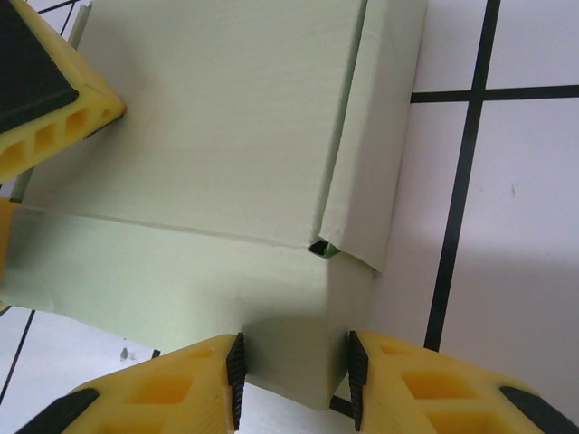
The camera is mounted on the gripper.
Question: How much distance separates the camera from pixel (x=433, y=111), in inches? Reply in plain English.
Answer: The z-distance from the camera to pixel (x=433, y=111) is 4.5 in.

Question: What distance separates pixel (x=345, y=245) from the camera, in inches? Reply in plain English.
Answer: The photo places pixel (x=345, y=245) at a depth of 3.2 in.

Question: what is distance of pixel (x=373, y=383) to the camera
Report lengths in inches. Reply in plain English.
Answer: Pixel (x=373, y=383) is at a depth of 2.8 in.

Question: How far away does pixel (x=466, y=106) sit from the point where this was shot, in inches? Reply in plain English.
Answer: Relative to the camera, pixel (x=466, y=106) sits at a depth of 4.3 in.

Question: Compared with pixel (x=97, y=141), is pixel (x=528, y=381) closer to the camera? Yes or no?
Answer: Yes

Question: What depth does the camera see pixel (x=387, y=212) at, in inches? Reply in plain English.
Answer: Pixel (x=387, y=212) has a depth from the camera of 4.2 in.

